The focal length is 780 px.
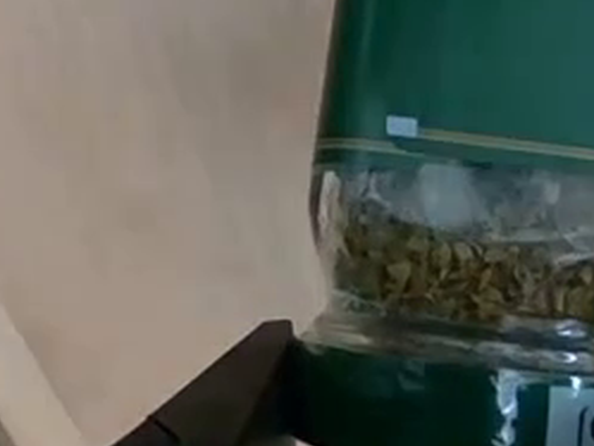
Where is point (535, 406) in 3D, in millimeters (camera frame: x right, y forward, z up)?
(25, 78, -19)

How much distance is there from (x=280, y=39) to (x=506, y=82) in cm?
16.3

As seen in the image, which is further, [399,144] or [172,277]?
[172,277]

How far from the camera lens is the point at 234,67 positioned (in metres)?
0.241

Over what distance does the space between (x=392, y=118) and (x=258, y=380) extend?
0.032 meters

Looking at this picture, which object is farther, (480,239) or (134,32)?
(134,32)

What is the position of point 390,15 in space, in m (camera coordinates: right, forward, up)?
(0.011, 0.086, 0.023)

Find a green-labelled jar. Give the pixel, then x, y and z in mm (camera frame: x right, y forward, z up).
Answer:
[506,27], at (23, 83, 22)

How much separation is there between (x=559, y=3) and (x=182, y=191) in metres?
0.182

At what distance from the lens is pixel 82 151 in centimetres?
24.9

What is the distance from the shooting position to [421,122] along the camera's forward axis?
0.084m

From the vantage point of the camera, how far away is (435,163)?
8.4cm

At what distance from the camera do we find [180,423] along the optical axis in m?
0.075

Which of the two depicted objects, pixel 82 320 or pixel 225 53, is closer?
pixel 225 53

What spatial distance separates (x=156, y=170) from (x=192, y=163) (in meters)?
0.011

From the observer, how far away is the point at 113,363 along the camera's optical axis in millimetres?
271

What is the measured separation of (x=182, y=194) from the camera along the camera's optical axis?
253mm

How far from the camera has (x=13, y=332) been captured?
267 mm
